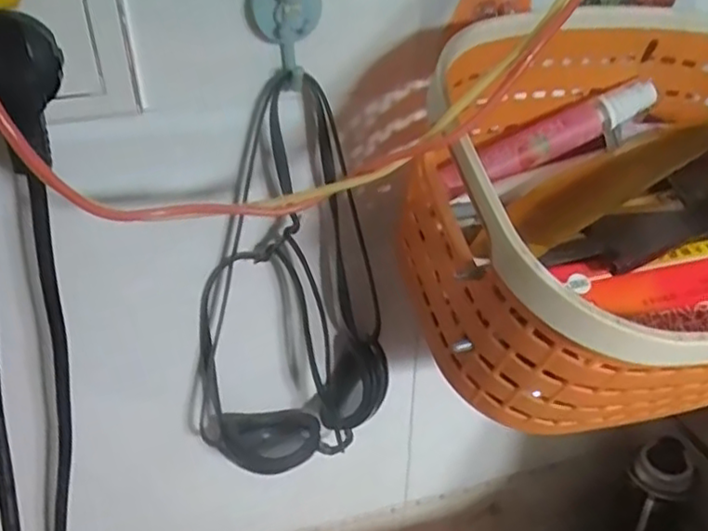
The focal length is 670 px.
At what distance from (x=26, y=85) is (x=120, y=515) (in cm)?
27.0

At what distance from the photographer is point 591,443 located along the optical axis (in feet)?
1.702

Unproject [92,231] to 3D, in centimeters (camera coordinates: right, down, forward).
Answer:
(-11.8, -1.5, 30.3)

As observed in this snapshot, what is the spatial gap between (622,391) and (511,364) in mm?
40

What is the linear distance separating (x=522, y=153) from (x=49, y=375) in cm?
25.6

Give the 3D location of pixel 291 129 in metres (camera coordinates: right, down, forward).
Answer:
(-0.029, -0.064, 0.315)

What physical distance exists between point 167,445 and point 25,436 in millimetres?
76

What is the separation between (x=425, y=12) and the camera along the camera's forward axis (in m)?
0.312

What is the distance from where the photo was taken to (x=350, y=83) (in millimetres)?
313

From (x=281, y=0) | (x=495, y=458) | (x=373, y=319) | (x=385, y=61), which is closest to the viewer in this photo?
(x=281, y=0)

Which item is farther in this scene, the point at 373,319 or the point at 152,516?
the point at 152,516

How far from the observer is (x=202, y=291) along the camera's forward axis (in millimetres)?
343

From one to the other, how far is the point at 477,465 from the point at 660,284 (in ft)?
0.925

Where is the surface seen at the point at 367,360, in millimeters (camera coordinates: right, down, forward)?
(7, 52, 370)

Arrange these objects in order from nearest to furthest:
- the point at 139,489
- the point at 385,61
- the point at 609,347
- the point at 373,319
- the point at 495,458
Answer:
the point at 609,347 → the point at 385,61 → the point at 373,319 → the point at 139,489 → the point at 495,458

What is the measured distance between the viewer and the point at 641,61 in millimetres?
339

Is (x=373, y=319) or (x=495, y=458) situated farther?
(x=495, y=458)

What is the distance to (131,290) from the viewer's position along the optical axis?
13.08 inches

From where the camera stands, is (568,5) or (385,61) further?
(385,61)

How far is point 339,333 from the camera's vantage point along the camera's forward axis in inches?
15.19

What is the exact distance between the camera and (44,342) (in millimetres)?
316

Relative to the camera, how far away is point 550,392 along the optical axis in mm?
245

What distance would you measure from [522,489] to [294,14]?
15.85 inches
